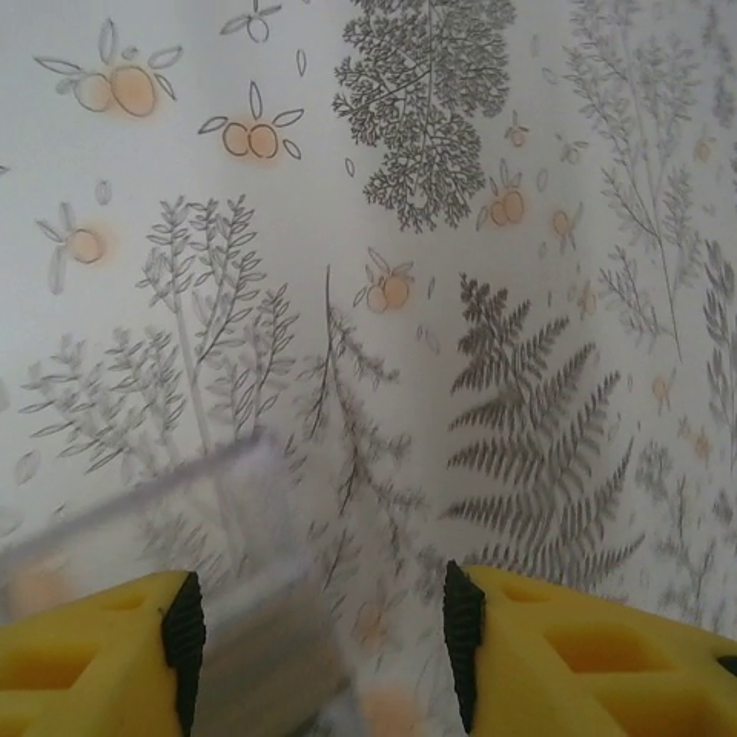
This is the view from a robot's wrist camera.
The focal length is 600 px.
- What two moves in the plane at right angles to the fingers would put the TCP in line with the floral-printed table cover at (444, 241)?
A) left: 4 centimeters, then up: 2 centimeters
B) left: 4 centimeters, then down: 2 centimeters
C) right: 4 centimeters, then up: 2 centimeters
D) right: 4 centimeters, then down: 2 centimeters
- C
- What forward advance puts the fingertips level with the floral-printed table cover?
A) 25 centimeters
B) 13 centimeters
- B
